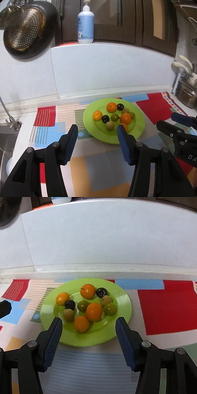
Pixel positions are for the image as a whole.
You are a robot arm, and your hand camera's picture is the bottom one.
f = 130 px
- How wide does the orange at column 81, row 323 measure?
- 31 millimeters.
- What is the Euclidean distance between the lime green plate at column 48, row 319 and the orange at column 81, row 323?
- 84 millimeters.
